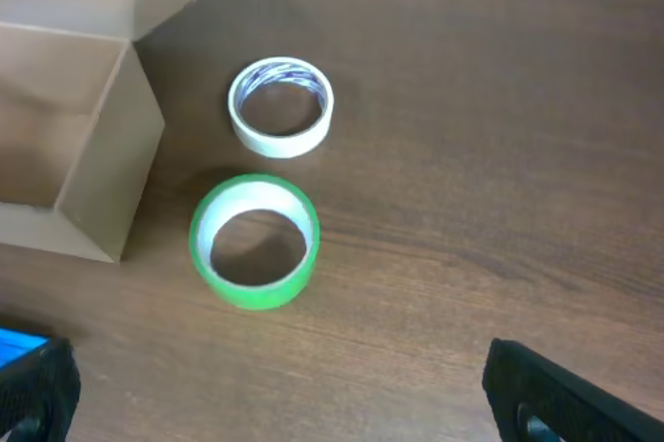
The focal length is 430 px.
the green roll at (x=250, y=191) vs the white tape roll at (x=272, y=70) gripper proximity = The green roll
